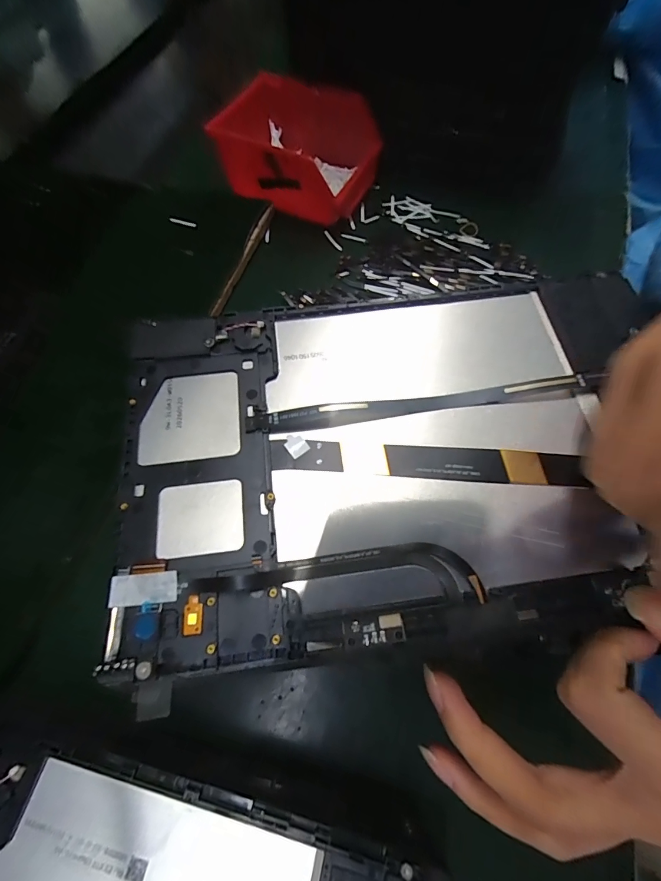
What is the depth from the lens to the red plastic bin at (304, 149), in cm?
39.2
